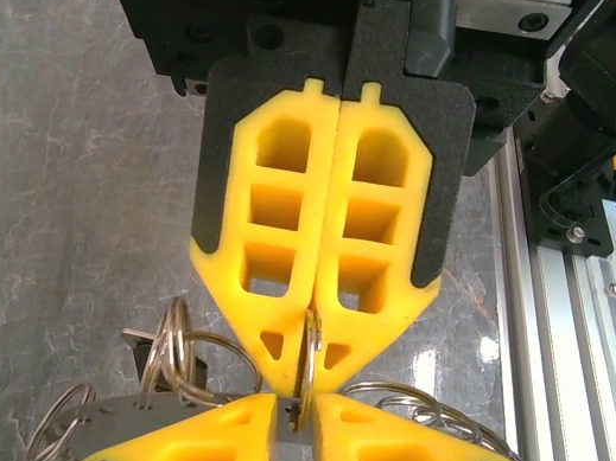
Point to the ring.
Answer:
[309, 347]

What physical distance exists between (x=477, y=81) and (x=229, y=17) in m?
0.062

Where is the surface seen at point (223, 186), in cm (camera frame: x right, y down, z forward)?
(-1.7, -0.9, 9.1)

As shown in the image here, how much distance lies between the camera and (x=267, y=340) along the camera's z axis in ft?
0.311

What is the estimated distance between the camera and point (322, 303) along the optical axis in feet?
0.303

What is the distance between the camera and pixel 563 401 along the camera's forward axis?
0.314 metres

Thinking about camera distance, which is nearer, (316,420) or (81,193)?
(316,420)

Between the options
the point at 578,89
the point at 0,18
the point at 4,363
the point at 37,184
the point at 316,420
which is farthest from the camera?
the point at 0,18

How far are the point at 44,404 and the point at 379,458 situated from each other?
0.246 metres

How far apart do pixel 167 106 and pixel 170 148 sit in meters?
0.051

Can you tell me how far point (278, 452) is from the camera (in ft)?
0.849

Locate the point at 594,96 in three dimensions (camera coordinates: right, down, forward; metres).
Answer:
(0.209, -0.098, 0.350)

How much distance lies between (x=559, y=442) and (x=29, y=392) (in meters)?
0.323

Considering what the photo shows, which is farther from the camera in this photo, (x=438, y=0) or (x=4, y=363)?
(x=4, y=363)

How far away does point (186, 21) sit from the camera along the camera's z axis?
0.346 ft

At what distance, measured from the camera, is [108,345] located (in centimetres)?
27.6

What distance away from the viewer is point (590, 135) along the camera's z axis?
38.0cm

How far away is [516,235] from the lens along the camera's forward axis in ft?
1.279
